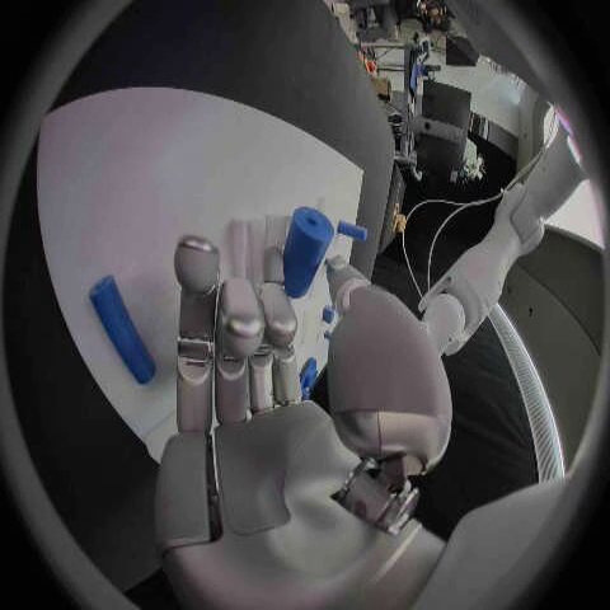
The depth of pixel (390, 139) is 375 mm.
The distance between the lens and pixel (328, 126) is 152 mm.
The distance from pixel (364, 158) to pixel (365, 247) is 210 mm.
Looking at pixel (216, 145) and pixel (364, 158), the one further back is pixel (364, 158).
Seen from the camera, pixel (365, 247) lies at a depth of 437 mm.
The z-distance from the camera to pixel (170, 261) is 78 mm.
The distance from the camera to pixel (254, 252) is 128 mm.
